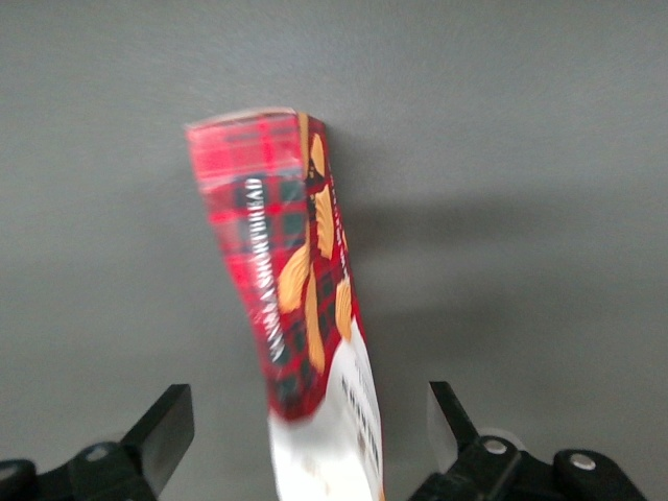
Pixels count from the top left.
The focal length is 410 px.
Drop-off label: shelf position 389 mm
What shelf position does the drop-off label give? 389 mm
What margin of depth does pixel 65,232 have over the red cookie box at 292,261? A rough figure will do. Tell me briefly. Close to 11 centimeters.
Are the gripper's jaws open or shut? The jaws are open, with a wide gap between them.
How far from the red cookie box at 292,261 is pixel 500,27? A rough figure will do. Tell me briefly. Straight line: 19 centimeters.
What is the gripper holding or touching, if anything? Nothing that can be seen.
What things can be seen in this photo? A red plaid and white package with cookie-like shapes printed on it, a plain grey surface, and two black gripper fingers.
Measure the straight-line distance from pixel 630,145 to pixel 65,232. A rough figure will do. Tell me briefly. Looks like 35 centimeters.
